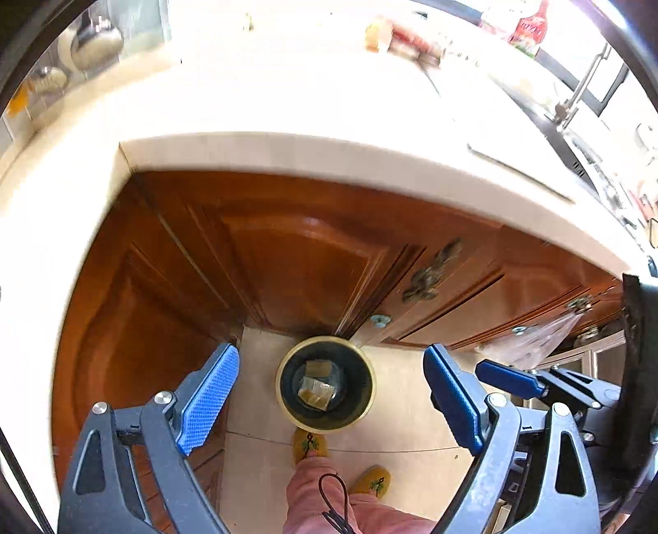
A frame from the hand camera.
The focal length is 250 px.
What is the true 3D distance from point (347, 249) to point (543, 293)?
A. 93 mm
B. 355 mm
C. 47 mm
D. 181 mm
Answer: B
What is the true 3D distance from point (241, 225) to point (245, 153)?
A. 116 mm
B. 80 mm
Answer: A
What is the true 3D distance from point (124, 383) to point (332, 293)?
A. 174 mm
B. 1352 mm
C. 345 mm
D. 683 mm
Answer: C
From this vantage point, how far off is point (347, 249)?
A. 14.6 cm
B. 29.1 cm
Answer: B
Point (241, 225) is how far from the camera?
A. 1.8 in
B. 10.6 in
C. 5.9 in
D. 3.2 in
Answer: B
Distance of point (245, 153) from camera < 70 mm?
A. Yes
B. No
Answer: B
